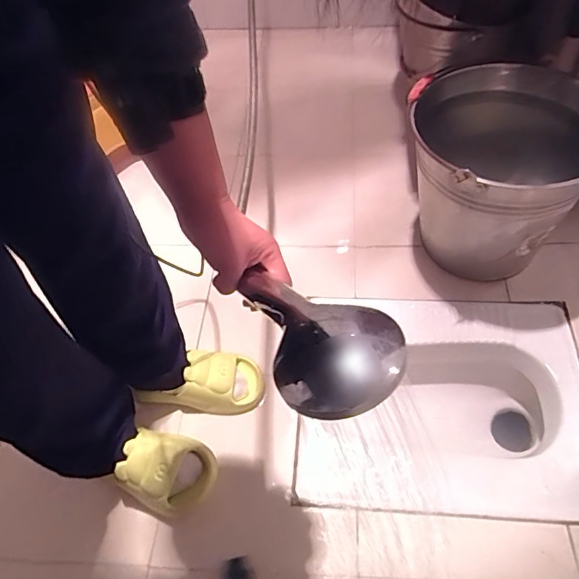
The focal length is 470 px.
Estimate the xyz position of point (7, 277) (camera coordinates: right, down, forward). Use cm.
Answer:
(-28.6, -1.3, 48.8)

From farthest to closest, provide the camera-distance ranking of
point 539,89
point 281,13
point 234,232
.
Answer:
1. point 281,13
2. point 539,89
3. point 234,232

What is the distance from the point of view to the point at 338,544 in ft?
2.312

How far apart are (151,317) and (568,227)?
35.05 inches

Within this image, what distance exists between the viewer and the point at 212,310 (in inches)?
38.14

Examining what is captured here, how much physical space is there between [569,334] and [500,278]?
0.165m

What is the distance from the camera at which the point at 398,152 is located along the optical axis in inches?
47.13

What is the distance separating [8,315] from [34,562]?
460 mm

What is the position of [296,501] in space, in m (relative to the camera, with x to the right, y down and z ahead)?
(0.012, 0.329, 0.744)

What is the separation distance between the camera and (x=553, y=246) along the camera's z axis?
100.3 centimetres

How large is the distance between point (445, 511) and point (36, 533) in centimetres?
63.3

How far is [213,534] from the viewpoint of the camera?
2.412 ft

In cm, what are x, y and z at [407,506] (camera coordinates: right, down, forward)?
(18.4, 33.4, 73.1)

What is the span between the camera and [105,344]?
636mm

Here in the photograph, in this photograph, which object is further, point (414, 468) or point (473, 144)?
point (473, 144)

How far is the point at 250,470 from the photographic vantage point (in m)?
0.783

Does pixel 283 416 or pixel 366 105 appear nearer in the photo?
pixel 283 416

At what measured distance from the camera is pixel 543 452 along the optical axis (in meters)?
0.776

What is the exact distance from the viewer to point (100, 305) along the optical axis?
583 mm

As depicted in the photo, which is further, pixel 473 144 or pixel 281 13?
pixel 281 13

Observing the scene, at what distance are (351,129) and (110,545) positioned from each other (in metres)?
1.114

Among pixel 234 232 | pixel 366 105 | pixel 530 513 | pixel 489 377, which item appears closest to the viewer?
pixel 234 232

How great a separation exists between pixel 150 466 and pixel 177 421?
0.449 ft
